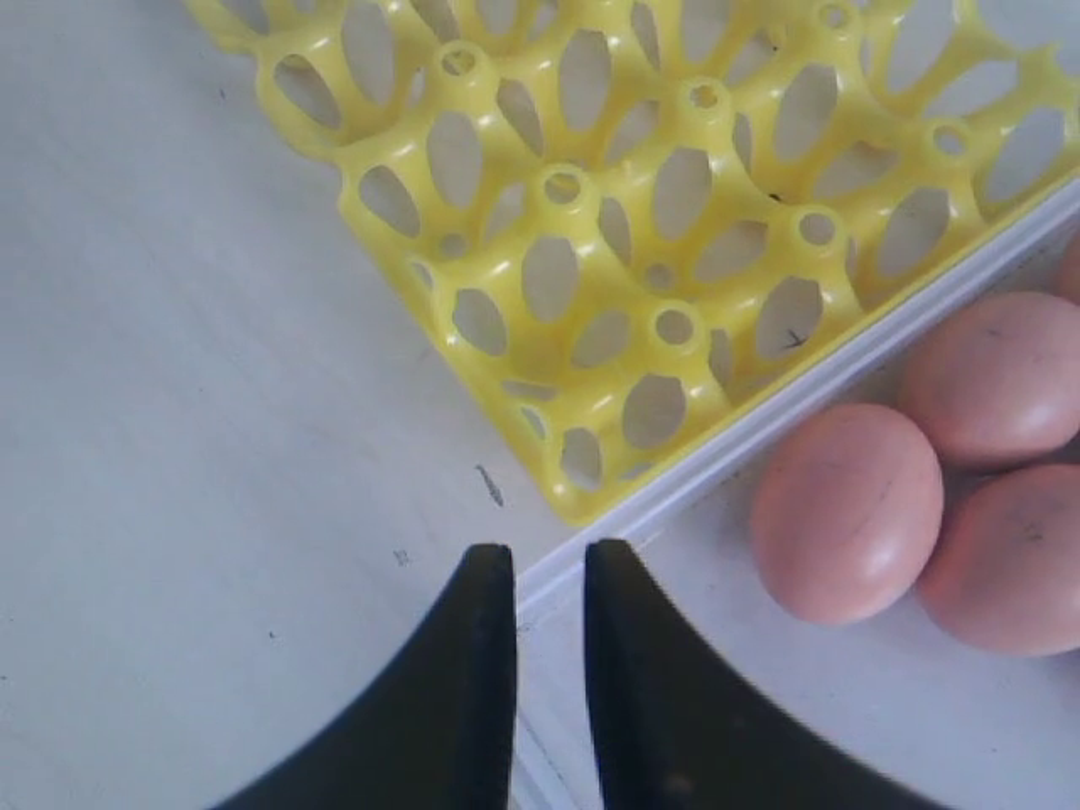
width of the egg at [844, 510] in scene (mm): 46
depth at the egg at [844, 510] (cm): 20
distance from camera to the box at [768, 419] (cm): 24
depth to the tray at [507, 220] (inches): 10
